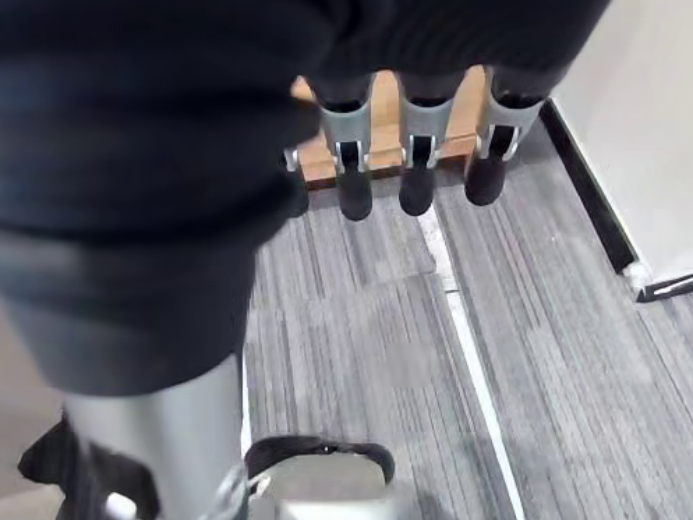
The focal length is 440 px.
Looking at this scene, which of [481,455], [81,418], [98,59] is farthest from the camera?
[481,455]

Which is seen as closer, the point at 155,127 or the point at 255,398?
the point at 155,127

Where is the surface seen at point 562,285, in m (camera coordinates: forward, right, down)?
(0.650, 0.325, 0.038)

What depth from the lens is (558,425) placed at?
54.9 centimetres

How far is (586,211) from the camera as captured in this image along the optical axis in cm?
69.6

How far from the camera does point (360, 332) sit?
0.65m

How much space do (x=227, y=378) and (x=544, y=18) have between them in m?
0.08

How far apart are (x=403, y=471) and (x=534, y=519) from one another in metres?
0.16

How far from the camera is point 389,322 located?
653 mm

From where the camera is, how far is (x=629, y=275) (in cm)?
62.7

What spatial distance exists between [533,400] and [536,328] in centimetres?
10.6

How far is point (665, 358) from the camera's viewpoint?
0.57 m

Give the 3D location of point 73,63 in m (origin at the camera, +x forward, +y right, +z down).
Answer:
(0.047, -0.027, -0.019)

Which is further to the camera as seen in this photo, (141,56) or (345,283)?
(345,283)

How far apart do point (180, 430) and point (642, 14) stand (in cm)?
67.8

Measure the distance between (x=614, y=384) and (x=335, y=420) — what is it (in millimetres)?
378

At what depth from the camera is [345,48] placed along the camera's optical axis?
73mm

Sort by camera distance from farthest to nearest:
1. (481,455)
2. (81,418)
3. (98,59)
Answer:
(481,455), (81,418), (98,59)

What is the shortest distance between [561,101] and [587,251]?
276mm

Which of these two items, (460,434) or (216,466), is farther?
(460,434)

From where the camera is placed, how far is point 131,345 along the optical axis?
0.06m

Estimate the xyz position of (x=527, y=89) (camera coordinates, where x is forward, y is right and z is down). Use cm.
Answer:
(11.6, 4.7, -4.4)

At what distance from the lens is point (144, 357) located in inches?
2.56
